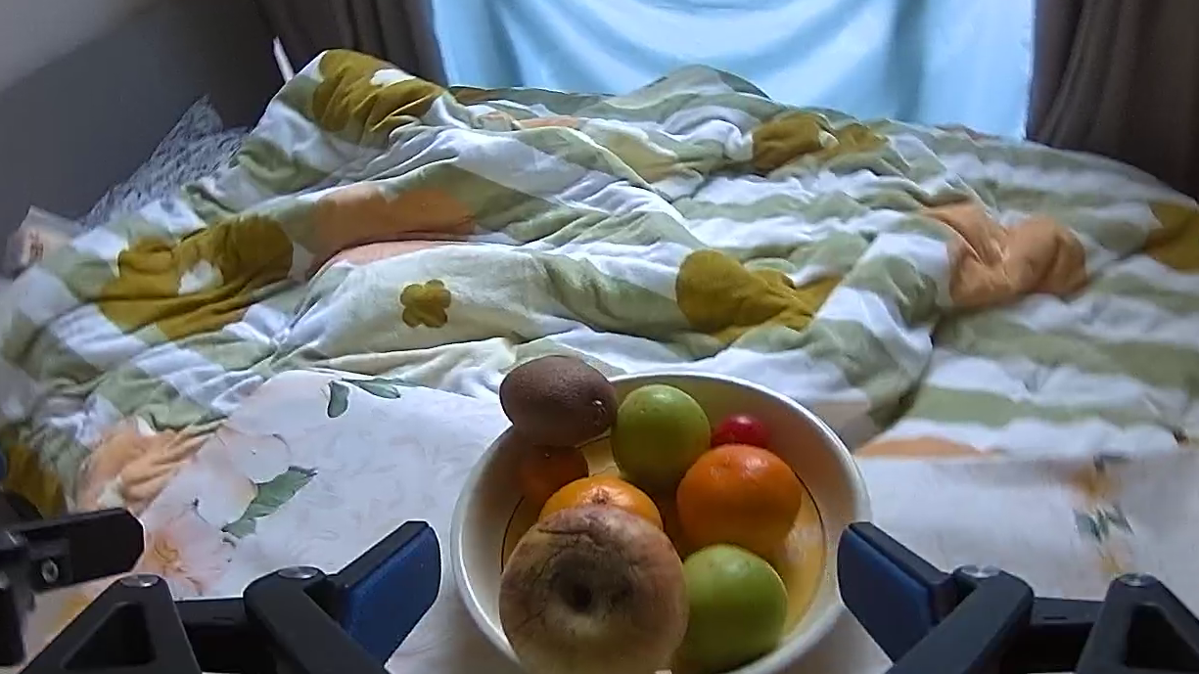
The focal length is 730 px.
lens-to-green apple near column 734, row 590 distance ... 0.28 meters
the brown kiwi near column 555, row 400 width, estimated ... 0.05 meters
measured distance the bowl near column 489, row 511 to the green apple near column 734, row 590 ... 0.14 meters
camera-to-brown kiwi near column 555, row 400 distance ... 0.35 meters
